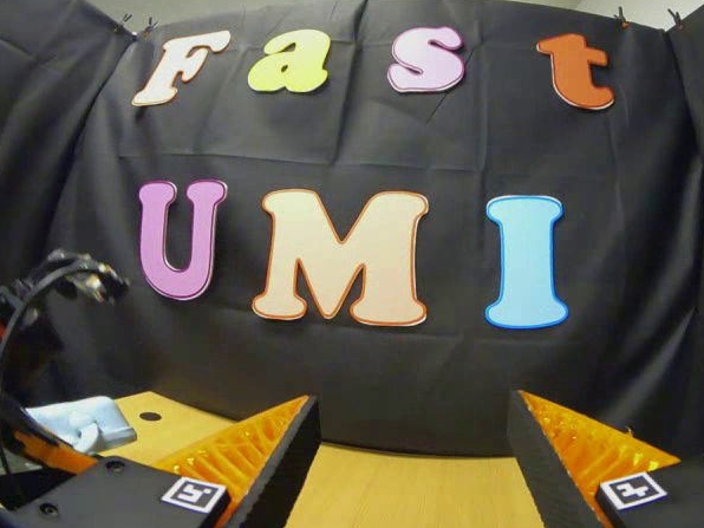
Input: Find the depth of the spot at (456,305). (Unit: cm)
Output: 73.4 centimetres
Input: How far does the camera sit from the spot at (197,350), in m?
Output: 0.823 metres
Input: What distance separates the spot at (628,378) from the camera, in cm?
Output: 66.5 centimetres
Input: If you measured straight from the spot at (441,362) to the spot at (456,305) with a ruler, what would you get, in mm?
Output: 135 millimetres
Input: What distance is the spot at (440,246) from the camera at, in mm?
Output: 755 millimetres
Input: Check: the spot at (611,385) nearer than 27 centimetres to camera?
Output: No
